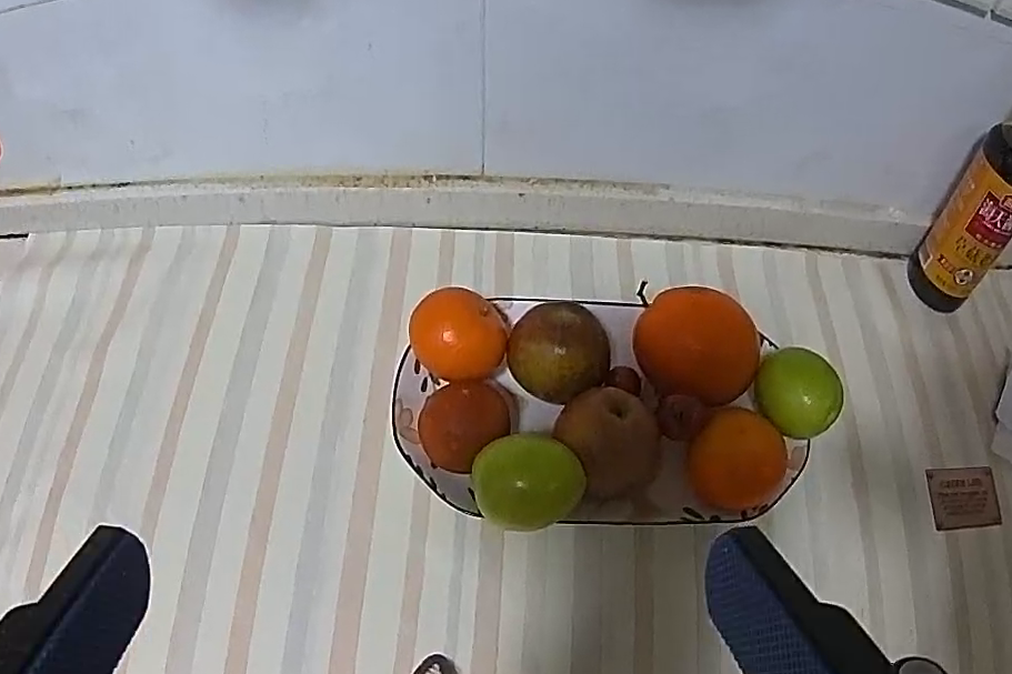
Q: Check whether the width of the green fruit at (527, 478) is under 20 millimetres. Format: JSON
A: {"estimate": false}
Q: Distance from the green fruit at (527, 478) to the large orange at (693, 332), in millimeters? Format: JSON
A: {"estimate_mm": 136}
